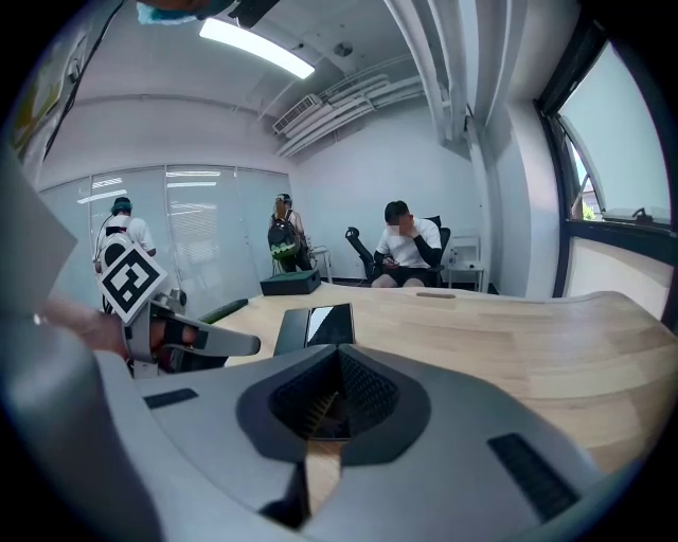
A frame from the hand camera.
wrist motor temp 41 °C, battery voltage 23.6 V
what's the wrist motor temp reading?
The wrist motor temp is 41 °C.
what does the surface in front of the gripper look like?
It's a light tabletop with a wood-grain pattern.
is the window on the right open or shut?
The window on the right is open.
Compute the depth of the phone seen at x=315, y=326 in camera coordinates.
0.23 m
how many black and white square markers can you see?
There is one black and white square marker.
